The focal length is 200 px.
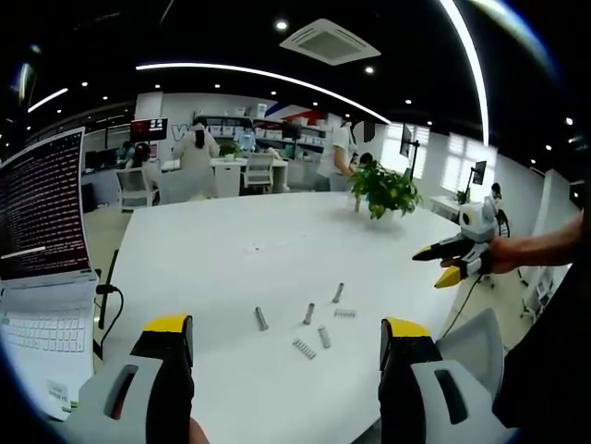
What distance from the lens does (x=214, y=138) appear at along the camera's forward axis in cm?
483.2

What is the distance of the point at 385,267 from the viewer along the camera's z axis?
62.8 cm

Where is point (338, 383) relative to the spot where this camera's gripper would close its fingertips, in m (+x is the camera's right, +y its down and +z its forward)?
(0.081, 0.210, 0.144)

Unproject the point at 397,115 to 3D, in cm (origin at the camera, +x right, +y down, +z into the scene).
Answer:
(346.4, -375.1, 481.7)

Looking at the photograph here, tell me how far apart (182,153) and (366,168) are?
2256 mm

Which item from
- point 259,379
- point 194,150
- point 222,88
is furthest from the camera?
point 222,88

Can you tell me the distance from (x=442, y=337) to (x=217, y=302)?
0.580 m

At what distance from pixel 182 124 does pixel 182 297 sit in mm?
5871

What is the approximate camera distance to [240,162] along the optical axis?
10.085 feet

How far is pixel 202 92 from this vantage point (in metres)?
4.241

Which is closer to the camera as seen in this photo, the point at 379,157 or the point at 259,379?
the point at 259,379

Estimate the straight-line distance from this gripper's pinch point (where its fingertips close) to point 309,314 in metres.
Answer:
0.289

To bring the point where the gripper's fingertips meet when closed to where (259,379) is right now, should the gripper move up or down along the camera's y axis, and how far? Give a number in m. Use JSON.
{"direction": "down", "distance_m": 0.194}

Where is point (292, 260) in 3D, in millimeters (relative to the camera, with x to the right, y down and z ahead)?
(5, 93, 616)

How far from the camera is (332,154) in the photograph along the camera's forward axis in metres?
1.640

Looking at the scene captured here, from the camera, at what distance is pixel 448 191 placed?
159.39 inches

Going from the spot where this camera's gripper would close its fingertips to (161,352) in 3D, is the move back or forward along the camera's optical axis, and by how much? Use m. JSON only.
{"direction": "back", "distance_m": 0.062}

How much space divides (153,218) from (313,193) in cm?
111.5

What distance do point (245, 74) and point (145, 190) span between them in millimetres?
4479

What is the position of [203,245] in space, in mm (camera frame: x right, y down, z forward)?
(-301, 51, 626)

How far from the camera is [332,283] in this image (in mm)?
530

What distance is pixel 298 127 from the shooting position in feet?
13.073

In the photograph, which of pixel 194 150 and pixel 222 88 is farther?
pixel 222 88

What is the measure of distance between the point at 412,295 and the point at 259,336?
18.13 inches

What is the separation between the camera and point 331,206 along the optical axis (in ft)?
3.980

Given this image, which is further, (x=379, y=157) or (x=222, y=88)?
(x=379, y=157)

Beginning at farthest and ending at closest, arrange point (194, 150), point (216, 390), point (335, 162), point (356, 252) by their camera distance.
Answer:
point (194, 150) → point (335, 162) → point (356, 252) → point (216, 390)
